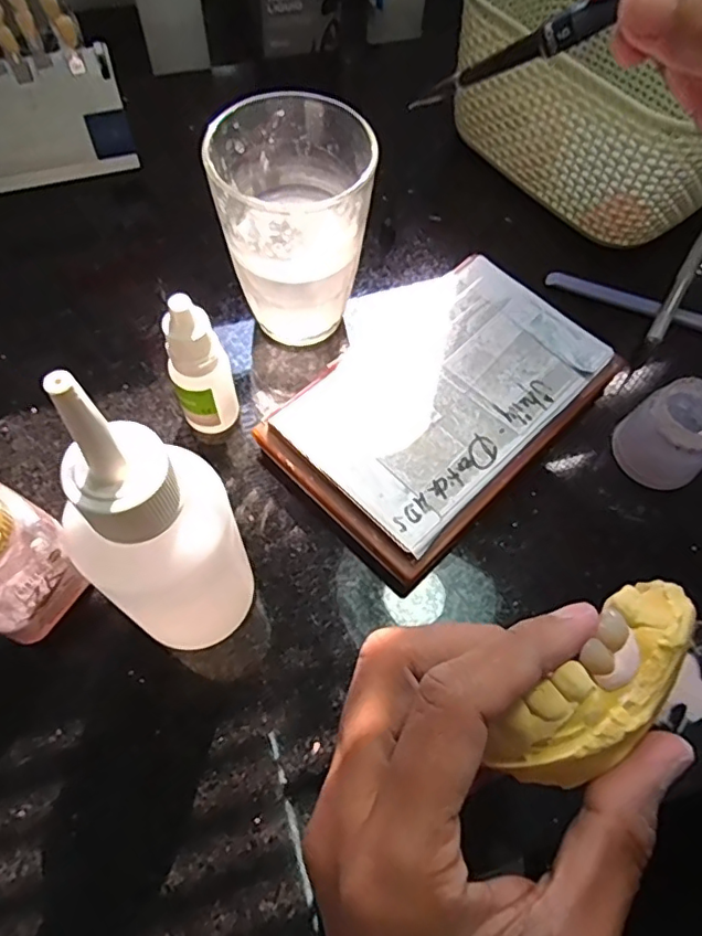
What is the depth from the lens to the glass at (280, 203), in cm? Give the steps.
Edges: (289, 91), (289, 347)
True span parallel to the image plane ≈ 11.7 cm
Span in pixels = 347 - 91 = 256 px
Focal length ≈ 620 px
Distance from the camera = focal length * true span / span in pixels = 620 * 11.7 / 256 = 28.3 cm
